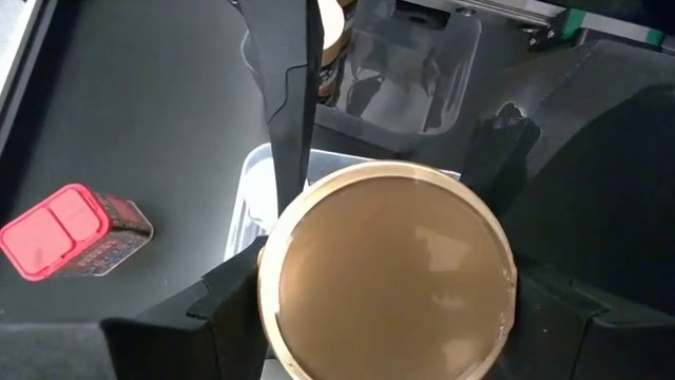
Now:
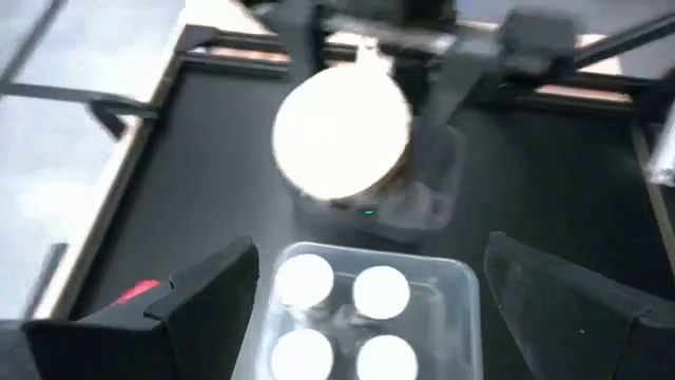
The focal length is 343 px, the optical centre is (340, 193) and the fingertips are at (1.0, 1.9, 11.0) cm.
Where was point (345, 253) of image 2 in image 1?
[327, 159]
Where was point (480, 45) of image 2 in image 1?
out of view
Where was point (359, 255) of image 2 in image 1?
[343, 161]
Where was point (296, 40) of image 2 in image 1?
out of view
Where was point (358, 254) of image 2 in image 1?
[342, 160]
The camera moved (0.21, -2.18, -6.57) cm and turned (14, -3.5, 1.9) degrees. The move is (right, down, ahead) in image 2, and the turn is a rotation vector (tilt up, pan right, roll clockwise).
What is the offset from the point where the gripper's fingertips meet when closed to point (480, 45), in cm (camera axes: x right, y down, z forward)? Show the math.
In image 1: out of view, so can't triangulate
Depth ≈ 16.5 cm
Right of the camera = (x - centre x) · depth / focal length = (480 - 340) · 16.5 / 343 = 6.7 cm
Down from the camera = (y - centre y) · depth / focal length = (45 - 193) · 16.5 / 343 = -7.1 cm
From the fingertips = (right, down, depth) - fingertips = (6.7, -7.1, 16.5) - (1.0, 1.9, 11.0) = (5.7, -9.0, 5.5) cm
Is that point where the fingertips would close? no
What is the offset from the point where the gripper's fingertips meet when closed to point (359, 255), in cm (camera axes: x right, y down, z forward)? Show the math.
In image 1: (343, 161)
Lens distortion: small, but the parallax is too slight for a reliable depth
Depth ≈ 36.6 cm
Right of the camera = (x - centre x) · depth / focal length = (359 - 340) · 36.6 / 343 = 2.0 cm
Down from the camera = (y - centre y) · depth / focal length = (255 - 193) · 36.6 / 343 = 6.6 cm
From the fingertips = (right, down, depth) - fingertips = (2.0, 6.6, 36.6) - (1.0, 1.9, 11.0) = (1.0, 4.7, 25.6) cm
Is that point where the fingertips would close? no
